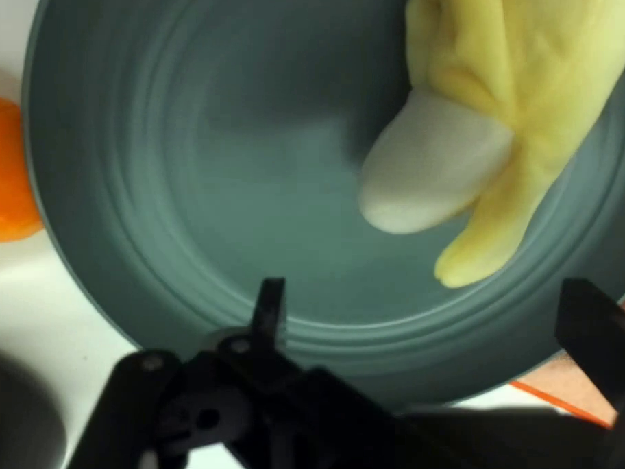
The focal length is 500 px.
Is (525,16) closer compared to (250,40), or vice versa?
(525,16)

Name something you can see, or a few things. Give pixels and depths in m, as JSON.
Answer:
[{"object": "grey tray", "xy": [264, 212], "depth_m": 0.226}]

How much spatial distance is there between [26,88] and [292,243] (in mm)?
121

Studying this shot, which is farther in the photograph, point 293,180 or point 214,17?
point 293,180

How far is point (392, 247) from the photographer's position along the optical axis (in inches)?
9.44

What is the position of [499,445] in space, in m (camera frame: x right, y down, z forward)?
(0.033, 0.037, 0.087)

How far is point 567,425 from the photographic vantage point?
9.2cm

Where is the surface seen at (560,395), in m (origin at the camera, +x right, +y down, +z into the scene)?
(0.149, 0.097, 0.300)

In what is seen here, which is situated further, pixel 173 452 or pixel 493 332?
pixel 493 332

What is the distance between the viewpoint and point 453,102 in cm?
15.3

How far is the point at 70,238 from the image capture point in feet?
0.641

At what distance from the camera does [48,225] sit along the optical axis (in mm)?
187

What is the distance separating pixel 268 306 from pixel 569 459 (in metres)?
0.078

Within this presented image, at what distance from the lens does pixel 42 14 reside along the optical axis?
0.152 meters

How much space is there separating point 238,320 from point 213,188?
70 millimetres

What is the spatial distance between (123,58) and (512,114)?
0.438 ft

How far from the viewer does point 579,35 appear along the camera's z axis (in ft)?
0.431

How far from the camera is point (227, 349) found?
11.4 centimetres
